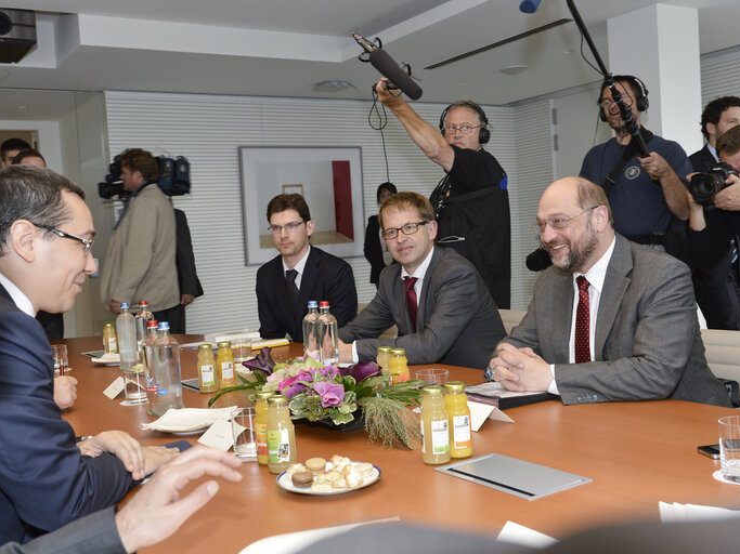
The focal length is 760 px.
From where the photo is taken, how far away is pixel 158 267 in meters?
5.16

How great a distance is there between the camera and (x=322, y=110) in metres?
7.70

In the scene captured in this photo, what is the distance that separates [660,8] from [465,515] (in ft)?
15.6

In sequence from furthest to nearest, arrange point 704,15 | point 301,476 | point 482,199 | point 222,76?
point 222,76, point 704,15, point 482,199, point 301,476

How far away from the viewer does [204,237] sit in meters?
7.10

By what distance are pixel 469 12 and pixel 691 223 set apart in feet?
7.42

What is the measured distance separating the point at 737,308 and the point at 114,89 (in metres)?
5.18

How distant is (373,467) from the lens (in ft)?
4.95

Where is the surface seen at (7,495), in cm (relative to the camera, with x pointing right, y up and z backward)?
(-65, -39, -136)

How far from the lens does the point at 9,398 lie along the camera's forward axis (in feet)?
4.28

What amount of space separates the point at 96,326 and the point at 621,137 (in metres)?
5.16

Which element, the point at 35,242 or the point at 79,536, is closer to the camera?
the point at 79,536

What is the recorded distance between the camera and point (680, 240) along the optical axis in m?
3.68

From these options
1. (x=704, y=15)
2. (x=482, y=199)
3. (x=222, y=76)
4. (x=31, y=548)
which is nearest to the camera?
(x=31, y=548)

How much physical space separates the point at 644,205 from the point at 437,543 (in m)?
3.57

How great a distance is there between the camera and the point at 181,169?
584 centimetres

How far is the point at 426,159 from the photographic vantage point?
845cm

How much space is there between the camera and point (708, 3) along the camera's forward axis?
513cm

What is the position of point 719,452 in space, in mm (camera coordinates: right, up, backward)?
(695, -350, -1507)

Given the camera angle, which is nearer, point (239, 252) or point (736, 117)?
point (736, 117)

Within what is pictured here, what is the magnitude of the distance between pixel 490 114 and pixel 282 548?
8.10 m

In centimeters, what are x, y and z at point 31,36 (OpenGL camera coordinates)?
(-223, 159, -496)

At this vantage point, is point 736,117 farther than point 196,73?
No
